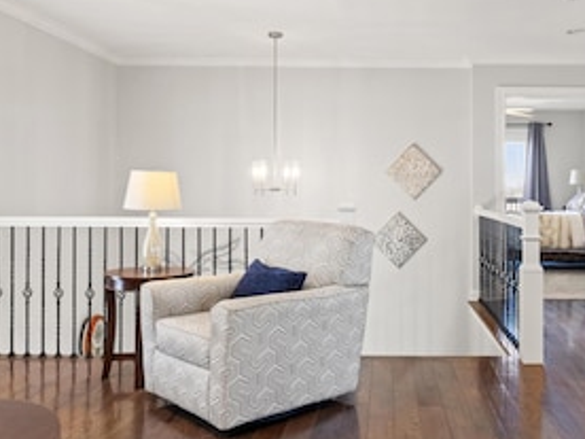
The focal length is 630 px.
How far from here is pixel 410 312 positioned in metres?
6.58

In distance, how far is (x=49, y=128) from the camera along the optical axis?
5560 mm

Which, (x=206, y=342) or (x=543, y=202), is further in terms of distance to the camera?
(x=543, y=202)

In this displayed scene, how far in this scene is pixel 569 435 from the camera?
2828mm

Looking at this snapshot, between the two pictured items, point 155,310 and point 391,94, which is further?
point 391,94

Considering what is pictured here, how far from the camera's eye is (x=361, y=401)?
3.43 meters

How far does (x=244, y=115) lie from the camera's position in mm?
6744

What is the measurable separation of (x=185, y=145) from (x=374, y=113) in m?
2.01

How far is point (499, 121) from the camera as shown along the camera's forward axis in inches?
239

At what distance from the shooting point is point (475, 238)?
6.22 meters

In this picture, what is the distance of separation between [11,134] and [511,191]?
8.85 meters

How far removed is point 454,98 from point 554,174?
5391mm

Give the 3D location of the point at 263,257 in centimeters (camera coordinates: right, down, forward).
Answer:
(-14, 22, 382)

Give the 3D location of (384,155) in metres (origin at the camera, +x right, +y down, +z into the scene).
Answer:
(1.00, -0.68, 6.56)

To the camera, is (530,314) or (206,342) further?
(530,314)

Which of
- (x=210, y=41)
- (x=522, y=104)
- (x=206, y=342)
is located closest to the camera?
(x=206, y=342)

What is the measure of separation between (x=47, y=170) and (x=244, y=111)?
205 centimetres

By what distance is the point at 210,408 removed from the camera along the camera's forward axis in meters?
3.05

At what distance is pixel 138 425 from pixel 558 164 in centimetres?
959

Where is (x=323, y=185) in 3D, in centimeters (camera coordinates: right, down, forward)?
(36, -37, 669)

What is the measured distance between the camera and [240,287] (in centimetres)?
340

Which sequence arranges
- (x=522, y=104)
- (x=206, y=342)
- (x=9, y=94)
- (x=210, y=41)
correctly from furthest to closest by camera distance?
(x=522, y=104) → (x=210, y=41) → (x=9, y=94) → (x=206, y=342)

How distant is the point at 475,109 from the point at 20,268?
4257mm
